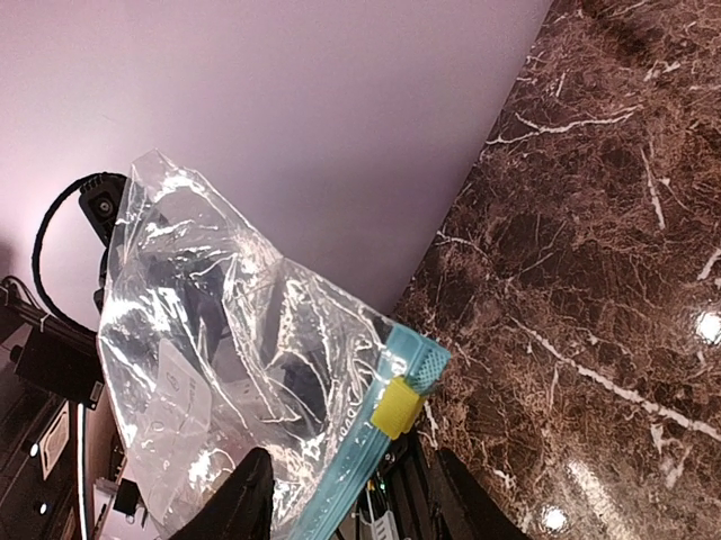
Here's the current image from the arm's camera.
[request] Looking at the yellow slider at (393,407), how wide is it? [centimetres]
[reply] 1.1
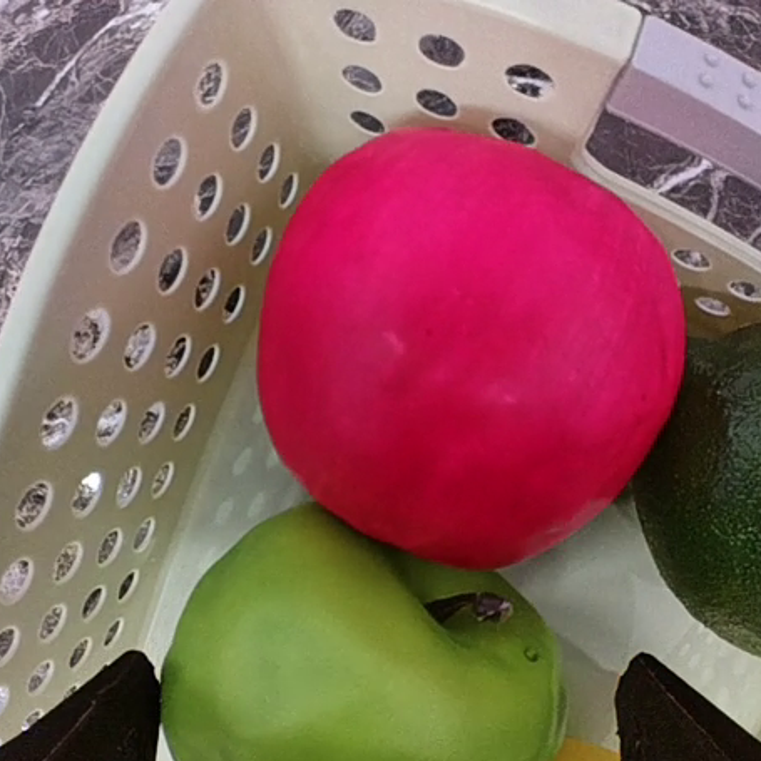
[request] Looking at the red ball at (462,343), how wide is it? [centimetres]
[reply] 6.6
